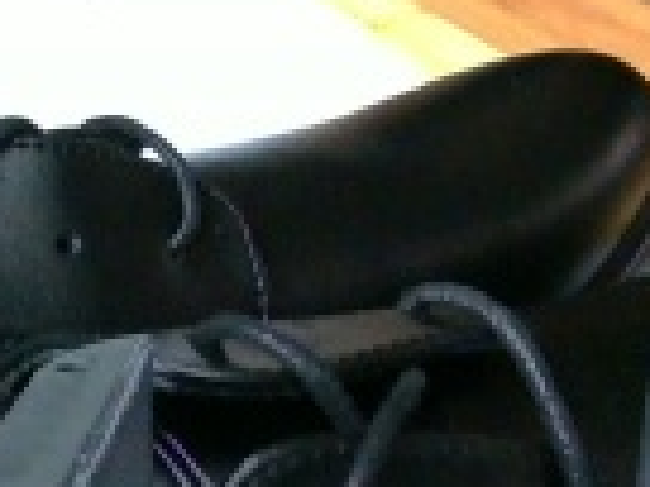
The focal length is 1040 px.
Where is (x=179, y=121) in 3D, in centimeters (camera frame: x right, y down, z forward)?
(-5.0, -4.1, 35.8)

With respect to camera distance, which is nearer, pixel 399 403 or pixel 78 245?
pixel 399 403

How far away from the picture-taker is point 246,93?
1.190 feet

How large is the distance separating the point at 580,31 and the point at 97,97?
0.17m

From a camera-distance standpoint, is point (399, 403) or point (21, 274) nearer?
point (399, 403)

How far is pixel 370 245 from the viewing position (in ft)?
0.66

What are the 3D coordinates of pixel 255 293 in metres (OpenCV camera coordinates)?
(-0.012, 0.009, 0.180)

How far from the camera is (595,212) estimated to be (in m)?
0.22

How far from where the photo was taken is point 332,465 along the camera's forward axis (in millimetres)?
113

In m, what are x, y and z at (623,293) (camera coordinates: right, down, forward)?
(0.049, 0.009, 0.174)

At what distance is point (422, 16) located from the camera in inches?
14.31

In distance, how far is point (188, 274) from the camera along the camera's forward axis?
0.17 m

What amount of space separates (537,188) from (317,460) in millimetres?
123

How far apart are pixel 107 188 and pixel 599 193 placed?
0.11 m

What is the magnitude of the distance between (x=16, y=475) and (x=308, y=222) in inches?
5.14

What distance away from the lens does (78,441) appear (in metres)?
0.08

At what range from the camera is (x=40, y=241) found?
6.34 inches

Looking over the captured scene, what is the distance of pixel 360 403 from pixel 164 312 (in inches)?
2.09

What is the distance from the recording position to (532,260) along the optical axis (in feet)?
0.70

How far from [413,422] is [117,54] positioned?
30.5 centimetres
